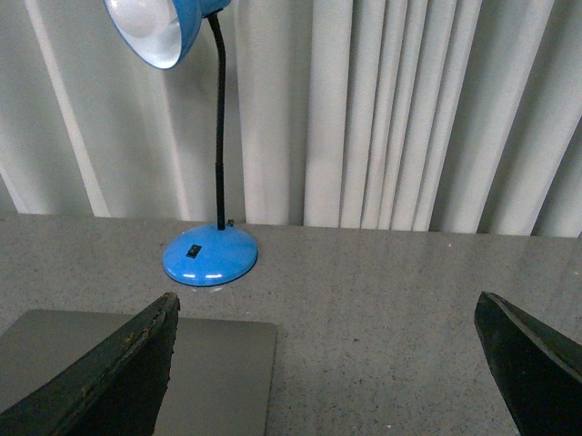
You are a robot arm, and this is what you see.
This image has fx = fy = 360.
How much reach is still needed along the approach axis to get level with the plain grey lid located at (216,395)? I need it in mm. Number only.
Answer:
142
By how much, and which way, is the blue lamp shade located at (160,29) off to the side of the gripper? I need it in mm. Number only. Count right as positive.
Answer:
-142
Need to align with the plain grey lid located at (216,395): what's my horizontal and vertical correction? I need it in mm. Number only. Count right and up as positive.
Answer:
[-81, -250]
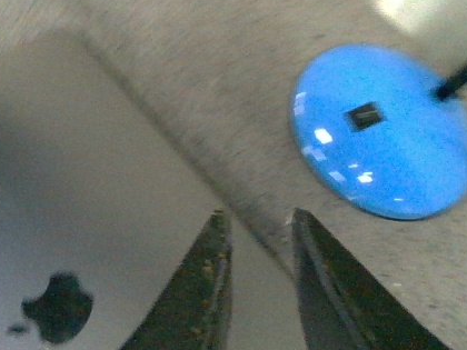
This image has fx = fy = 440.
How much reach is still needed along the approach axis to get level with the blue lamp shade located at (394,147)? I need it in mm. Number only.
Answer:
163
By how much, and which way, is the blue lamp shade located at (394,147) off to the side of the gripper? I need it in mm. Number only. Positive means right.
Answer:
+106
